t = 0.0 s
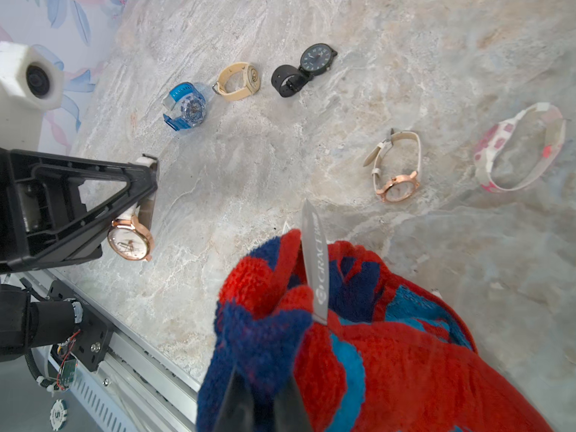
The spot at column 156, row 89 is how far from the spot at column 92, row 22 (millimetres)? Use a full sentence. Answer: The spot at column 92, row 22 and the spot at column 156, row 89 are 356 mm apart.
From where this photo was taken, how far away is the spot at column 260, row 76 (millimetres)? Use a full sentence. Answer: The camera sees the spot at column 260, row 76 at a depth of 367 mm.
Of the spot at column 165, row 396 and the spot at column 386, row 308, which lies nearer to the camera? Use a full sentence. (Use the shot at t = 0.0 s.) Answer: Of the two, the spot at column 165, row 396 and the spot at column 386, row 308, the one nearest the camera is the spot at column 386, row 308.
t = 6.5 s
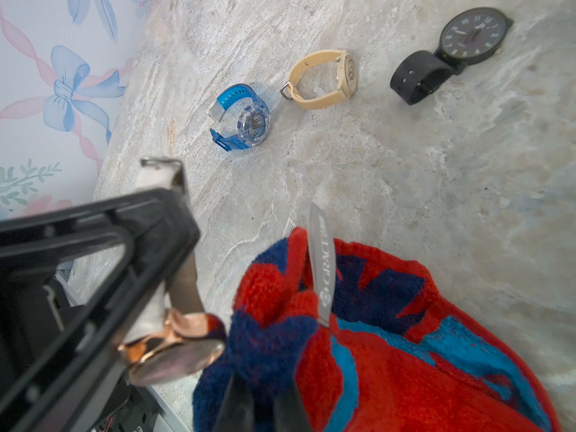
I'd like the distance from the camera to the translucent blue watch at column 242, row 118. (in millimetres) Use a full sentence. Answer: The camera is separated from the translucent blue watch at column 242, row 118 by 259 mm.
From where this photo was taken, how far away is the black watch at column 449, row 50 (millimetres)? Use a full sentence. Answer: The image puts the black watch at column 449, row 50 at a depth of 201 mm.
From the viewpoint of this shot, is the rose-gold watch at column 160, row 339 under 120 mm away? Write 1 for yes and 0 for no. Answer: 1
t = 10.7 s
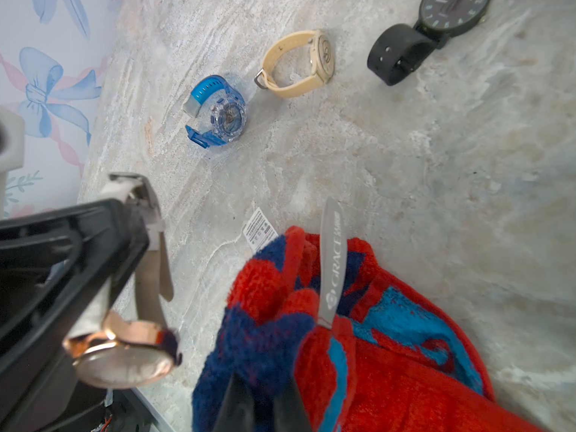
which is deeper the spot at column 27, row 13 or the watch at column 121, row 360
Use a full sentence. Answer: Given the spot at column 27, row 13 and the watch at column 121, row 360, the farther one from the lens is the spot at column 27, row 13.
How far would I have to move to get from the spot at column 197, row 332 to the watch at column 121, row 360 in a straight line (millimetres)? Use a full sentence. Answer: The watch at column 121, row 360 lies at a distance from the spot at column 197, row 332 of about 220 mm.
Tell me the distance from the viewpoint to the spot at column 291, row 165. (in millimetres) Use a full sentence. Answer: The spot at column 291, row 165 is at a depth of 236 mm.
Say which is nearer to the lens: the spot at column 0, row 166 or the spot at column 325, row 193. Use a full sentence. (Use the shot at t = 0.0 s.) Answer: Weighing the spot at column 0, row 166 against the spot at column 325, row 193 for camera distance, the nearer is the spot at column 0, row 166.
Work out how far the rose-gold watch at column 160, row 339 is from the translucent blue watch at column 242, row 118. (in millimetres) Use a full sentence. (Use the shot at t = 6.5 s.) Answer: As the crow flies, the rose-gold watch at column 160, row 339 to the translucent blue watch at column 242, row 118 is 232 mm.
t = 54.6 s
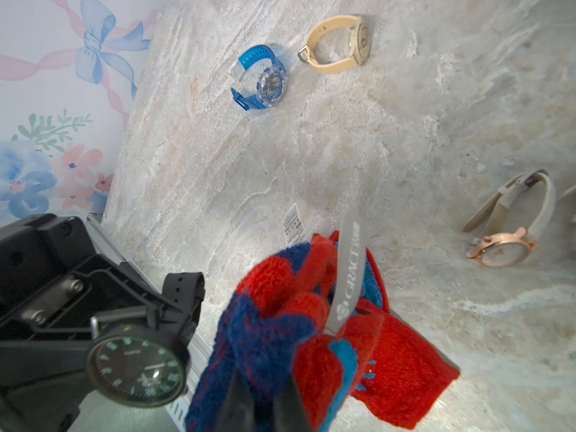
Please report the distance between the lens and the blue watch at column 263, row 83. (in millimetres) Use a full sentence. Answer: The estimated depth of the blue watch at column 263, row 83 from the camera is 289 mm.
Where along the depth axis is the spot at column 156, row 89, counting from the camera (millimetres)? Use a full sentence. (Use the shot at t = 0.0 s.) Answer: The distance between the lens and the spot at column 156, row 89 is 464 mm.
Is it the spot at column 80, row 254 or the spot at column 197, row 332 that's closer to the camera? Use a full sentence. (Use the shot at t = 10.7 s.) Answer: Of the spot at column 80, row 254 and the spot at column 197, row 332, the lower depth value goes to the spot at column 80, row 254.
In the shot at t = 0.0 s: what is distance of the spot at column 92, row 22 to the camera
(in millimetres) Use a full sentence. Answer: By my estimate, the spot at column 92, row 22 is 598 mm from the camera.
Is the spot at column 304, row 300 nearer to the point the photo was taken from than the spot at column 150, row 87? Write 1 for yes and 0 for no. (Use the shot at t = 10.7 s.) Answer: 1
